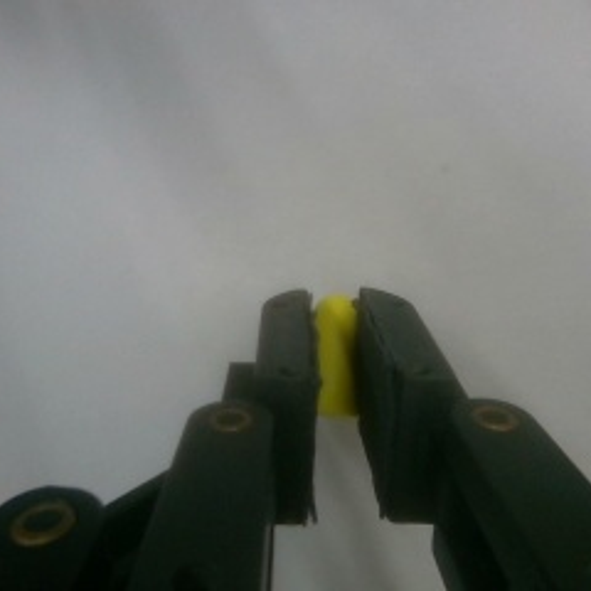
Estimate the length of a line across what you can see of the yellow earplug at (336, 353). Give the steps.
True size ~ 2.0 cm
Opposite edges: (336, 296), (336, 414)
Apparent size = 414 - 296 = 118 px
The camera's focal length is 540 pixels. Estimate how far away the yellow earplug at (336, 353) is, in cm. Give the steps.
Depth = focal length * true size / apparent size = 540 * 2.0 / 118 = 9.2 cm
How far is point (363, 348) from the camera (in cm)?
8.8
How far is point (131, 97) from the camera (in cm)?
15.5
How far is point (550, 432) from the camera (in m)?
0.121
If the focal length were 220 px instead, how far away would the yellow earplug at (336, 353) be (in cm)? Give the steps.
Depth = focal length * true size / apparent size = 220 * 2.0 / 118 = 3.7 cm
